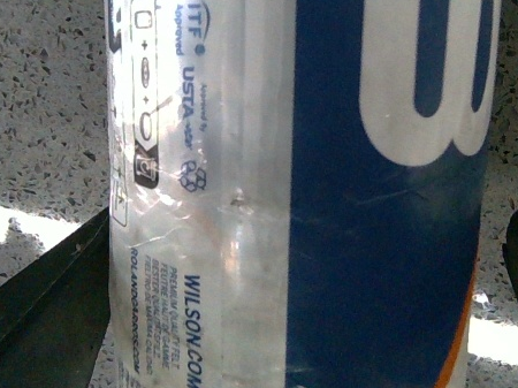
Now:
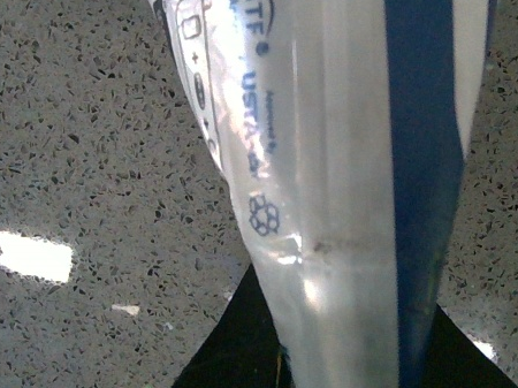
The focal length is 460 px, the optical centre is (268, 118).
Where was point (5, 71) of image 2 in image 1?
[13, 85]
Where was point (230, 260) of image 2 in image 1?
hidden
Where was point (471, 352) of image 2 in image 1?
on the gripper
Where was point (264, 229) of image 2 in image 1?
moved
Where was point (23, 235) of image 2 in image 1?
hidden
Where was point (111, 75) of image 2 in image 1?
hidden
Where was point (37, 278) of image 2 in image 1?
hidden
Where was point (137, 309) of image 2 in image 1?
hidden
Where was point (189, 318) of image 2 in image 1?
hidden
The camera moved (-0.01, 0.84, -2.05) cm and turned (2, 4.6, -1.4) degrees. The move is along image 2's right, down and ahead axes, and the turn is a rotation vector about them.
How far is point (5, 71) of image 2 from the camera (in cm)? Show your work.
In image 1: (13, 85)
Lens distortion: small
Corrected for the turn = (13, 85) rotated by (-2, -4.6, 1.4) degrees = (-36, 93)
Shift in x = -36 - 5 = -41 px
Pixels from centre = -36 - 268 = -304 px
Depth = (focal length · move right - pixels from centre · move ahead) / shift = (460 · (-0.01) - (-304) · (-2.05)) / (-41) = (-4.6 - 623.2) / (-41) = -627.8 / (-41) = 15.3 cm
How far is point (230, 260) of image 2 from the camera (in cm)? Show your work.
In image 1: hidden, so can't triangulate
Depth by eye ≈ 16.0 cm
